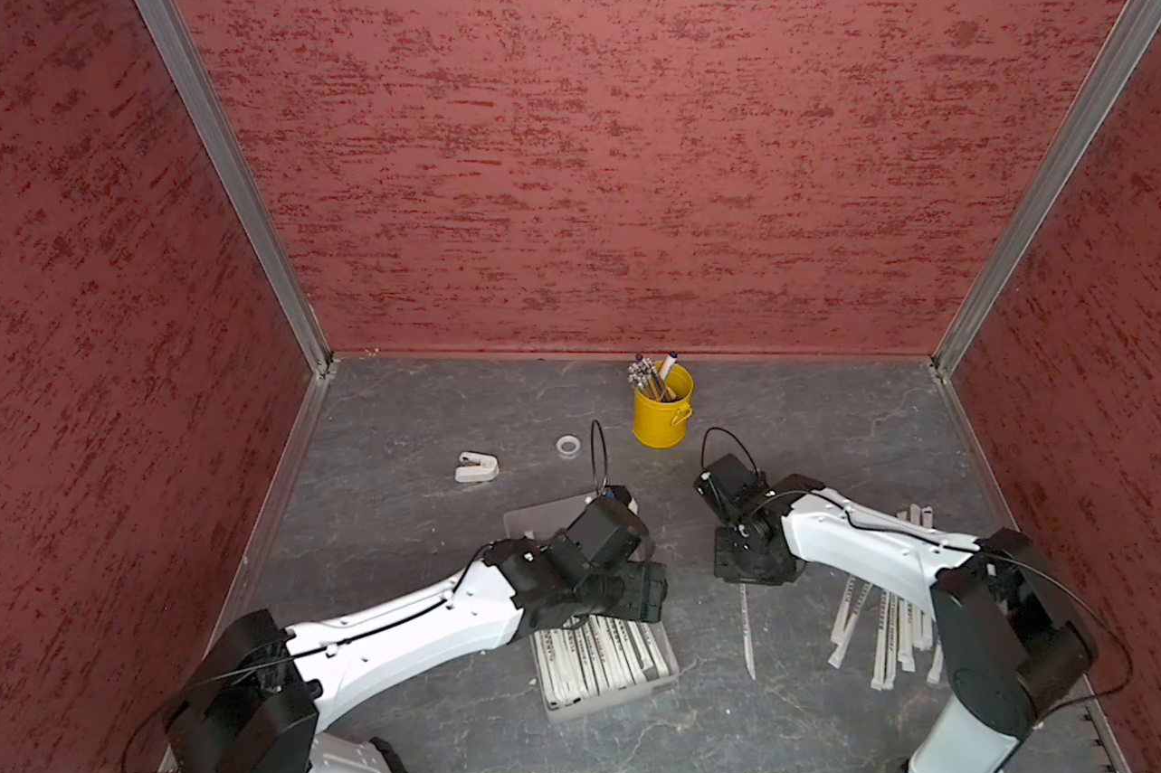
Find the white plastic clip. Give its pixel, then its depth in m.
(472, 467), 1.054 m
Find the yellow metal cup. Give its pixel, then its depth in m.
(658, 422), 1.060 m
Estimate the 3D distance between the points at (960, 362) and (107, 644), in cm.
138.0
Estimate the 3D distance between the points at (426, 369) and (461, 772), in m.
0.693
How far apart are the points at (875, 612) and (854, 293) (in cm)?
55.3
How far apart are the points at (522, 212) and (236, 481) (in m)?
0.607
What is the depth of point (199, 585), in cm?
90.7
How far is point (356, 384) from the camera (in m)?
1.198
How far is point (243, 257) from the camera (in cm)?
102.3
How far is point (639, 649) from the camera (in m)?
0.877
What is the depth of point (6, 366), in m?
0.614
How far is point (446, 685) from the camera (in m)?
0.856
